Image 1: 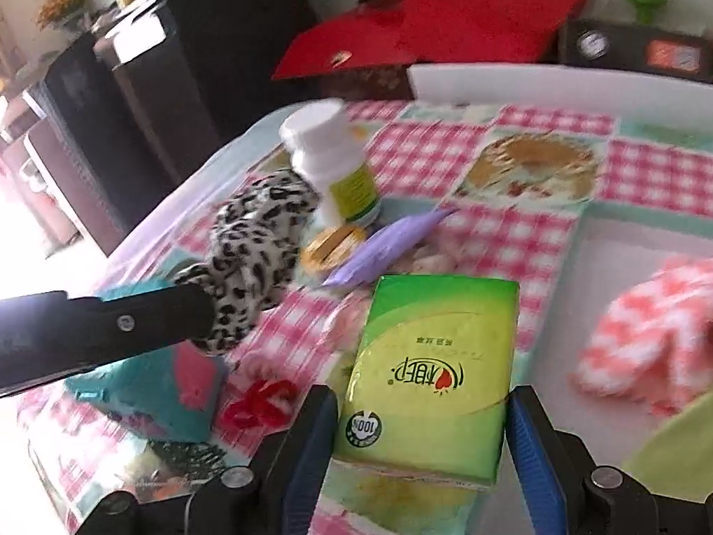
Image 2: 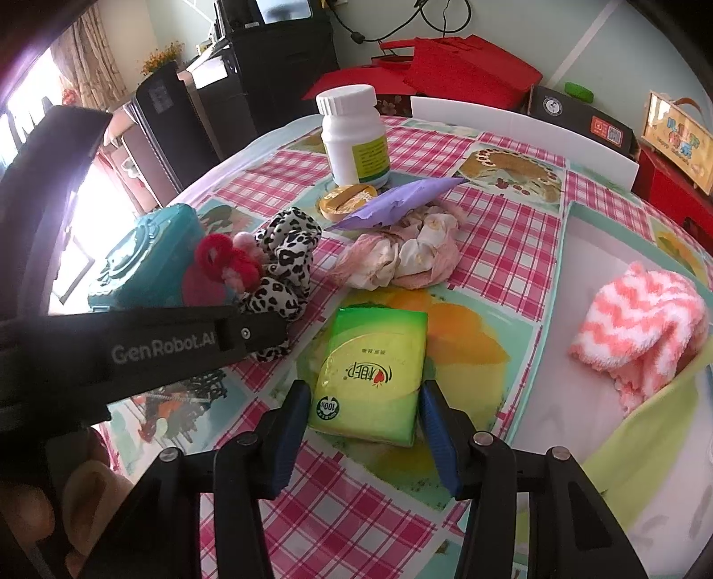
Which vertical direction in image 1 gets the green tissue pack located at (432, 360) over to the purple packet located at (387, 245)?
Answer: up
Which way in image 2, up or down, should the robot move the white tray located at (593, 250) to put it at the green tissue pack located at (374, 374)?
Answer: down
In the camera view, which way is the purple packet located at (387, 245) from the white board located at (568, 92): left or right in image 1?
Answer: left
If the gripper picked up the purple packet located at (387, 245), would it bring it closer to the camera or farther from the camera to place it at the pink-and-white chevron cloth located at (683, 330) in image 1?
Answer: closer
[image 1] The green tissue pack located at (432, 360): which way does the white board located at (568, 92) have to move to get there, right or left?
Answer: left
